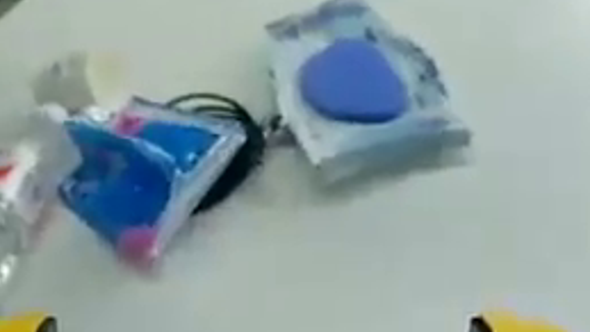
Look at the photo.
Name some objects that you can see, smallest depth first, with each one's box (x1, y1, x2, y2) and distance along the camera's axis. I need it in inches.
blue snack packet: [59, 98, 244, 268]; 12.2 in
black coiled cable: [166, 93, 269, 214]; 12.8 in
blue disc in plastic bag: [298, 39, 410, 123]; 14.8 in

